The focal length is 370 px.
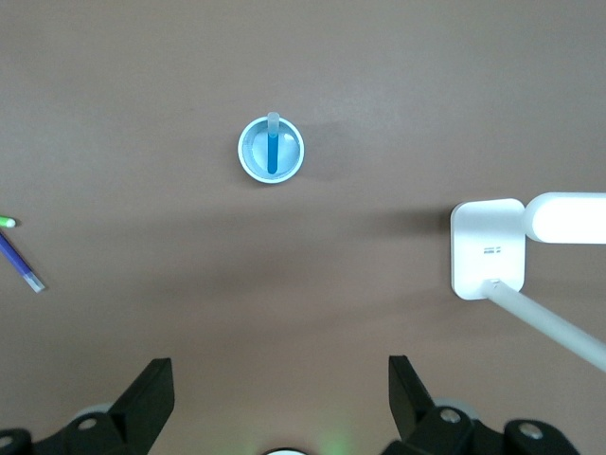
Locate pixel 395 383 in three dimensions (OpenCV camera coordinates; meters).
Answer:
(0.034, 0.058, 0.137)

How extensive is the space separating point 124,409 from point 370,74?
1.855 feet

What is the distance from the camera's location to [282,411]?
0.685 m

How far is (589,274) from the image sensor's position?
2.060 ft

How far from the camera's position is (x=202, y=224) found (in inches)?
24.27

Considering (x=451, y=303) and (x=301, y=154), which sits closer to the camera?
(x=301, y=154)

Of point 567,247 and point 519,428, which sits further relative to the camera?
point 567,247

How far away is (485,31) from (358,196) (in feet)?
1.032

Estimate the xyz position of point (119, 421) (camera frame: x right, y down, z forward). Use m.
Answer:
(-0.057, 0.059, 0.112)

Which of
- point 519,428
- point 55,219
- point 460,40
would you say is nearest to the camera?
point 519,428

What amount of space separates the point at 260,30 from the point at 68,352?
0.652m

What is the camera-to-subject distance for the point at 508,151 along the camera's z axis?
1.932 ft

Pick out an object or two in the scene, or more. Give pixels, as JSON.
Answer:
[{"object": "blue cup", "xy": [253, 159]}]

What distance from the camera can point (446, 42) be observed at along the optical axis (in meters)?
0.557

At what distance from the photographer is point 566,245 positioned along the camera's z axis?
24.32 inches

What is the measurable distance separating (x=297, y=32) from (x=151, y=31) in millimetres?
226

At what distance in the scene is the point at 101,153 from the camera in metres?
0.595

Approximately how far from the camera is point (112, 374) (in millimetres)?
673
